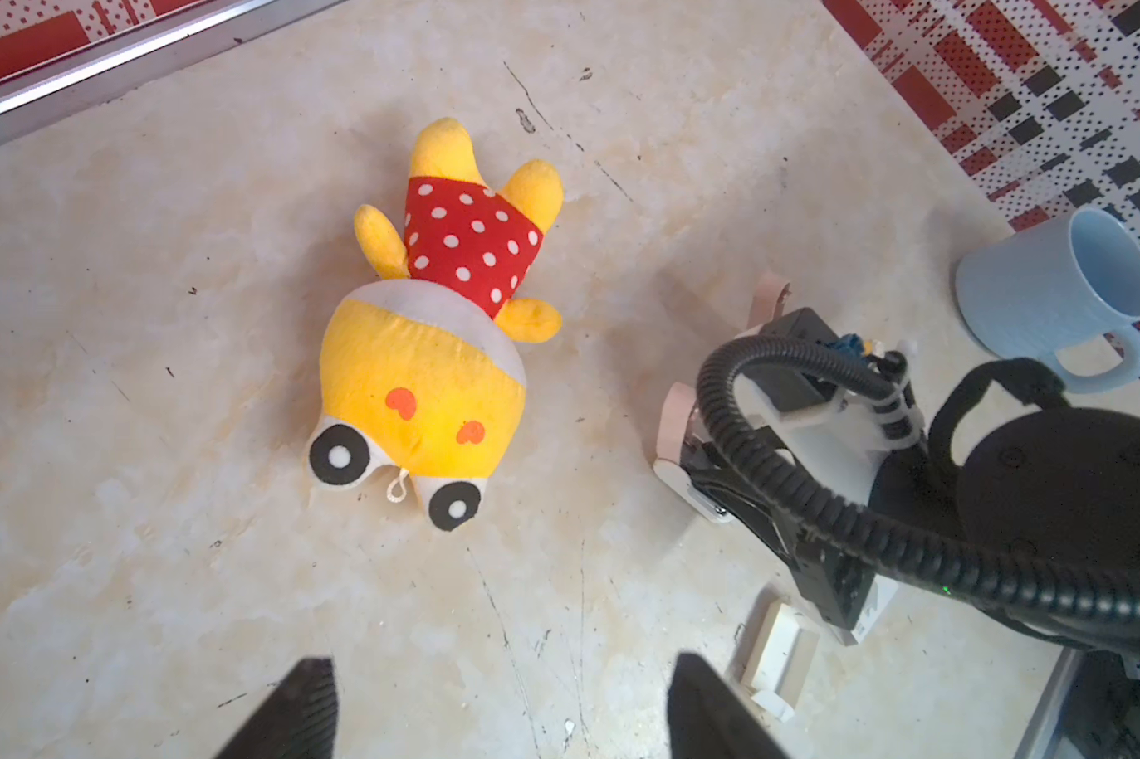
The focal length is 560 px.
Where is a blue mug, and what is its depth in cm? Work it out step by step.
Location: (1055, 288)
Endpoints: (1030, 228), (1097, 392)
Apparent size = √((1097 - 1030)² + (392 - 228)²) = 177 px
True size ≈ 14.3 cm
Depth = focal length · true size / apparent size = 560 · 14.3 / 177 = 45.2 cm
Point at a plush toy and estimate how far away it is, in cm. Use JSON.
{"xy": [424, 381], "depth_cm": 27.6}
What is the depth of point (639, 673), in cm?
34.5
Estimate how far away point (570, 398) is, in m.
0.38
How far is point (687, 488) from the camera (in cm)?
37.1
